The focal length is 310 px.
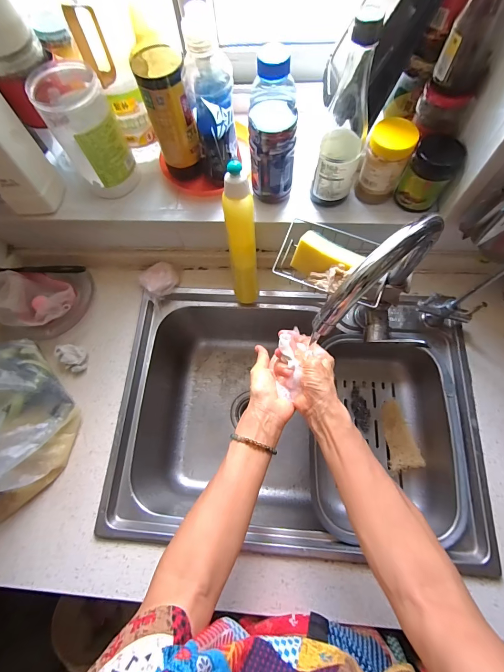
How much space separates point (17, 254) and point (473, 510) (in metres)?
0.973

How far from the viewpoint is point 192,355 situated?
0.800m

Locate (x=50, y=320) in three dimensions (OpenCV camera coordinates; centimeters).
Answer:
(-39.3, -3.1, 61.2)

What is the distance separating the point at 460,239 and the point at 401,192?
0.411 feet

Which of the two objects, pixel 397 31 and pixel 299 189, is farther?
pixel 299 189

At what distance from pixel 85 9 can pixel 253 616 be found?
88.5 cm

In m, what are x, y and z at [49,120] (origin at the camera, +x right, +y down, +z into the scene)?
(-0.289, -0.307, 0.447)

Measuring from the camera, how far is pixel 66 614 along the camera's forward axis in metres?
0.937

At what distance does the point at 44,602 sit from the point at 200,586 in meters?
0.958

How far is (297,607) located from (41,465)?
0.466 m

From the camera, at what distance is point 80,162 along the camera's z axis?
52.0cm

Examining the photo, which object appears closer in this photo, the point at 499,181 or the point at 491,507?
the point at 499,181

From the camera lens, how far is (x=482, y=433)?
20.84 inches

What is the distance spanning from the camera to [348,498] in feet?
1.191

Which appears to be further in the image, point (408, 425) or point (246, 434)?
point (408, 425)

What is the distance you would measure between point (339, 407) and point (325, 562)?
264mm

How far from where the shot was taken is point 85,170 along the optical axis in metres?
0.535

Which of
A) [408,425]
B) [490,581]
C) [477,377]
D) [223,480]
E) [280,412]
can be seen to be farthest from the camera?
[408,425]

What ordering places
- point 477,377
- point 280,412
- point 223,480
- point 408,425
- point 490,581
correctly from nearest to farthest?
point 223,480, point 280,412, point 490,581, point 477,377, point 408,425

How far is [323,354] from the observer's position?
0.453 meters

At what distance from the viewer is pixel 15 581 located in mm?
500

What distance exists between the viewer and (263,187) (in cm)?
51.7

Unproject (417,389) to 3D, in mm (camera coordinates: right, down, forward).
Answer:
(331, 107, 629)
